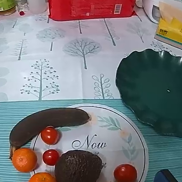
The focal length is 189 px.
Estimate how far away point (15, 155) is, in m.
0.28
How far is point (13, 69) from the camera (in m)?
0.42
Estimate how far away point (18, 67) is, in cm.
42.8
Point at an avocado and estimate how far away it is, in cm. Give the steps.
Location: (78, 170)
Edge pixels: (57, 160), (97, 179)
Apparent span = √((97 - 57)² + (179 - 160)²) = 44 px
True span ≈ 6.1 cm
Depth = focal length · true span / apparent span = 189 · 6.1 / 44 = 26.2 cm
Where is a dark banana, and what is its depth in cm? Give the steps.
Location: (44, 120)
Edge pixels: (9, 142), (79, 108)
Apparent span = √((79 - 9)² + (142 - 108)²) = 78 px
True span ≈ 13.3 cm
Depth = focal length · true span / apparent span = 189 · 13.3 / 78 = 32.2 cm
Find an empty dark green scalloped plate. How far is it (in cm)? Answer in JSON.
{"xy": [167, 91], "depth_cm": 37.1}
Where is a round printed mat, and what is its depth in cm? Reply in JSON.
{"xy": [115, 130], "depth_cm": 33.1}
